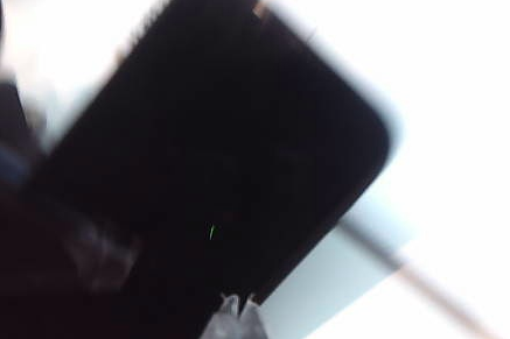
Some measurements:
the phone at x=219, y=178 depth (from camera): 21.5 cm.
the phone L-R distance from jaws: Left 2.0 cm.
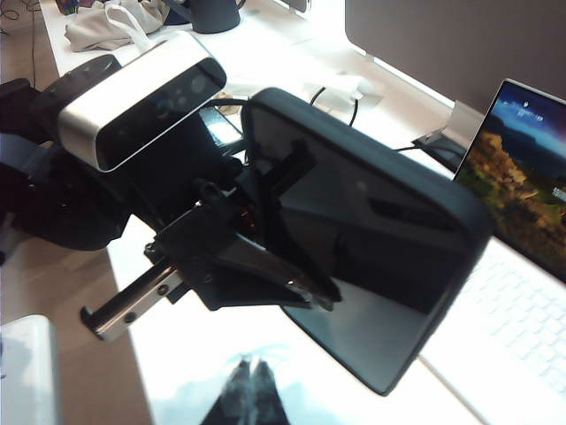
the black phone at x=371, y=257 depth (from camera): 12.9 cm.
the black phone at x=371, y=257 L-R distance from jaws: Right 3.5 cm.
